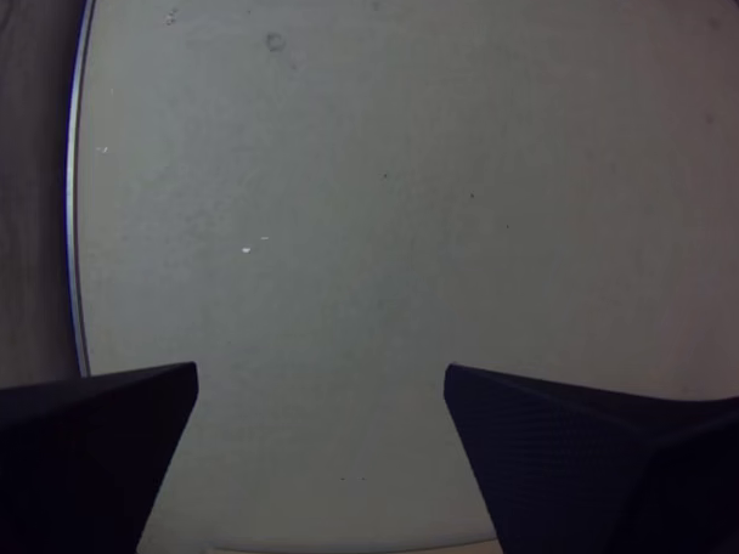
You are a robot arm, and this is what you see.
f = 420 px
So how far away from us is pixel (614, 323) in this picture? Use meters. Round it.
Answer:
0.57
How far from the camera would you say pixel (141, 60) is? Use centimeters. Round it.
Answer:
54
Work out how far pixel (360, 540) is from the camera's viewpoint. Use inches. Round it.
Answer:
22
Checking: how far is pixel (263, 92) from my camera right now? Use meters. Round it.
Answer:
0.55
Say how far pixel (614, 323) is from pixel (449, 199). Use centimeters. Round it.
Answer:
33
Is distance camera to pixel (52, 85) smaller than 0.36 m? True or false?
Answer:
False
